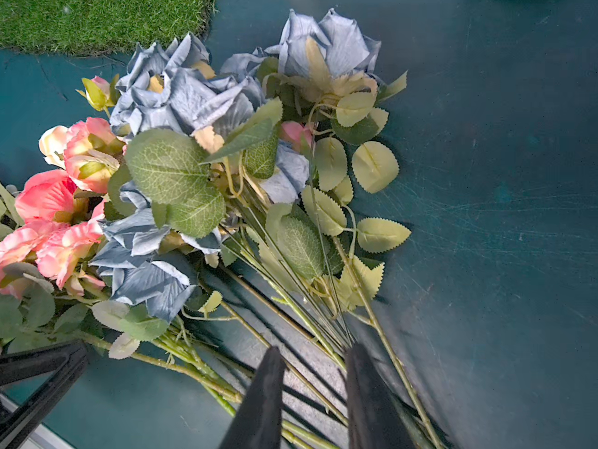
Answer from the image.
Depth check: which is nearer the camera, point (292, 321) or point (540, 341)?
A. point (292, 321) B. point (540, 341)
B. point (540, 341)
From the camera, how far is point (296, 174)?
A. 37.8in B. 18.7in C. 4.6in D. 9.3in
D. 9.3in
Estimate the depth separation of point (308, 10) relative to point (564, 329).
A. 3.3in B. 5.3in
A. 3.3in
